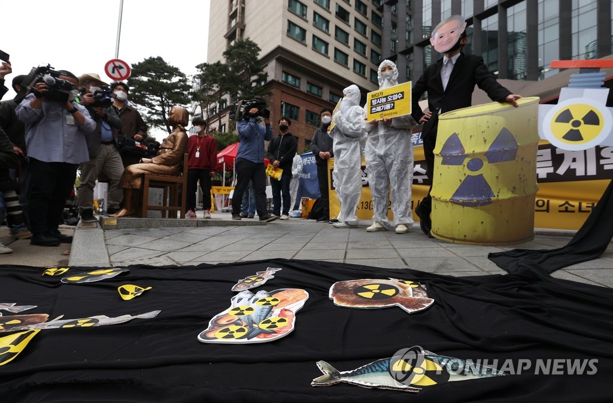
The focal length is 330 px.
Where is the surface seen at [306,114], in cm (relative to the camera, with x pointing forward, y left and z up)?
(3048, 3, 800)

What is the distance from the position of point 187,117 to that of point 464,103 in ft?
12.1

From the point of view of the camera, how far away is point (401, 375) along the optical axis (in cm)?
89

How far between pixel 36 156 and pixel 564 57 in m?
23.8

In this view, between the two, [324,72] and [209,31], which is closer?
[324,72]

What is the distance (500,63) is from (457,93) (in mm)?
22816

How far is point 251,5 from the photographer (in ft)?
108

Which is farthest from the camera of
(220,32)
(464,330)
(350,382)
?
(220,32)

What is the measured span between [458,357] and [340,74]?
3421 cm

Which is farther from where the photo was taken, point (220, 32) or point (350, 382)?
point (220, 32)

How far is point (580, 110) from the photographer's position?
2668 mm

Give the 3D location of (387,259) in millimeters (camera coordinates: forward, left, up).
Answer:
(2510, -611, -438)

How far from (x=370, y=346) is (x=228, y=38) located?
134ft

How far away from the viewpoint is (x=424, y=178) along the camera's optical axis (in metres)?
5.71

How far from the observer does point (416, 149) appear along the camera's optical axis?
6000mm

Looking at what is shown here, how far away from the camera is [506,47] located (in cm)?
2145

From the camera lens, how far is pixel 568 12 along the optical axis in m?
18.5

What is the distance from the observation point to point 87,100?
3.93 meters

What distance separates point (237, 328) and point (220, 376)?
31 cm

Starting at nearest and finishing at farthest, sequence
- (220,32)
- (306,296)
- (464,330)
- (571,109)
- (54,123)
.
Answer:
(464,330)
(306,296)
(571,109)
(54,123)
(220,32)

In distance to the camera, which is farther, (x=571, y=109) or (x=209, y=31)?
(x=209, y=31)

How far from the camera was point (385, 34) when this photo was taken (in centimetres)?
3428

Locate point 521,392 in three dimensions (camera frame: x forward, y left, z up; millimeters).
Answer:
(810, -522, -464)
